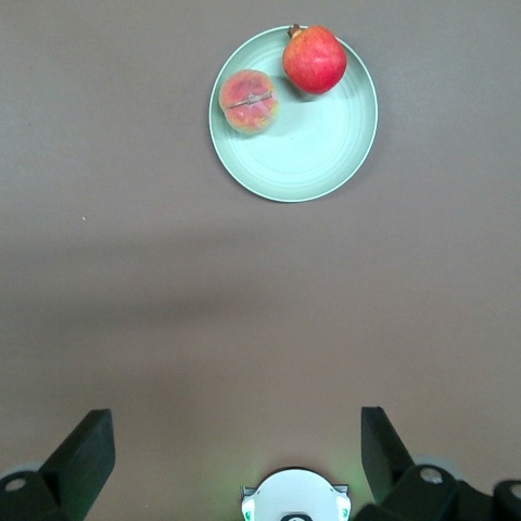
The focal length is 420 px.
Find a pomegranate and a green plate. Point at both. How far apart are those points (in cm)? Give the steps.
Pomegranate: at (314, 59), depth ≈ 50.3 cm
Green plate: at (319, 140), depth ≈ 58.5 cm
Offset across the image ≈ 7.7 cm
Depth offset = 58.5 - 50.3 = 8.2 cm
Straight-line distance = √(offset across the image² + depth offset²) = √(7.7² + 8.2²) = 11.2 cm
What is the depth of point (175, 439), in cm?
71.3
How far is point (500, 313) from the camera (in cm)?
63.9
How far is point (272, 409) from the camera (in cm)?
69.3
